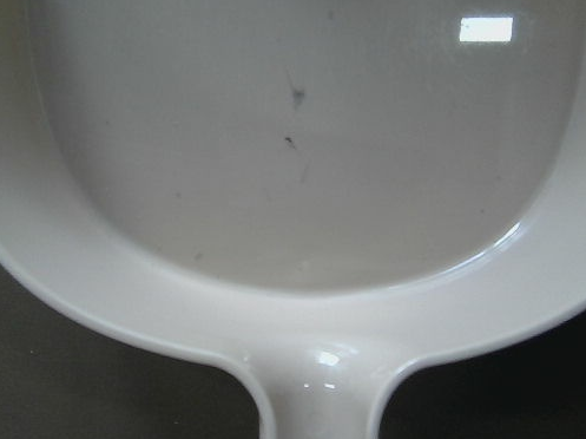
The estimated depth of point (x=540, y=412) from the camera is 209 millimetres.
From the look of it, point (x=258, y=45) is 190 millimetres from the camera.
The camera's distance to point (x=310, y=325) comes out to 168 millimetres.
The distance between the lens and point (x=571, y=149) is 192 millimetres.
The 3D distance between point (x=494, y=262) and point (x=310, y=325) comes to 68 millimetres.
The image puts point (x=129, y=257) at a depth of 177 millimetres.
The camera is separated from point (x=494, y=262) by 188 millimetres.
